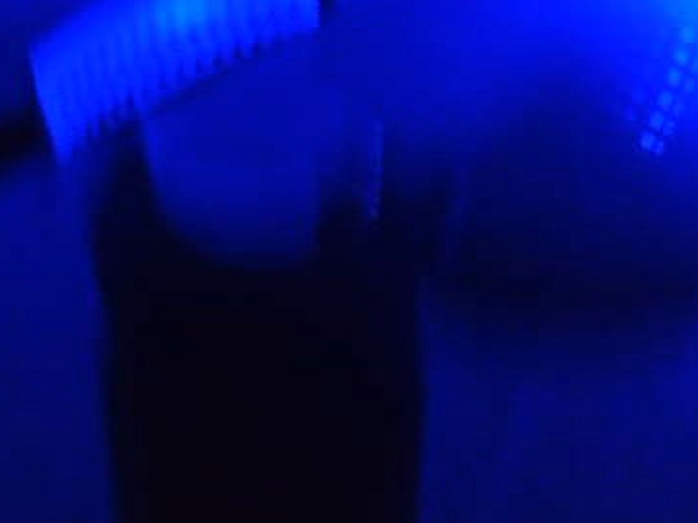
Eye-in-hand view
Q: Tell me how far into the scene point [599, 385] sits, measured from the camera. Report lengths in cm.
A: 44 centimetres
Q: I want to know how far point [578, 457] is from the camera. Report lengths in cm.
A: 39 centimetres
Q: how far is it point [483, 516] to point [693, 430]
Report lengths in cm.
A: 11 centimetres
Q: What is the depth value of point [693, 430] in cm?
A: 41 centimetres
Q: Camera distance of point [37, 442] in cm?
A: 39 centimetres
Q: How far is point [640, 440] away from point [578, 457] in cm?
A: 3 centimetres
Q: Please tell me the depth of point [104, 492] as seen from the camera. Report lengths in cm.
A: 37 centimetres
